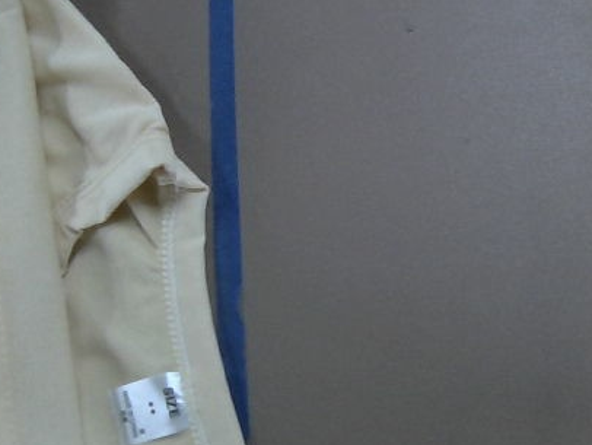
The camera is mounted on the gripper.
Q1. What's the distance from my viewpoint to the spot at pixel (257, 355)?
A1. It's about 233 mm away.

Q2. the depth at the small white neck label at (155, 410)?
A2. Roughly 232 mm from the viewpoint.

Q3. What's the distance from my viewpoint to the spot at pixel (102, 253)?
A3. Close to 255 mm.

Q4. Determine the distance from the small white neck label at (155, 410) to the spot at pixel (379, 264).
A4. Roughly 92 mm.

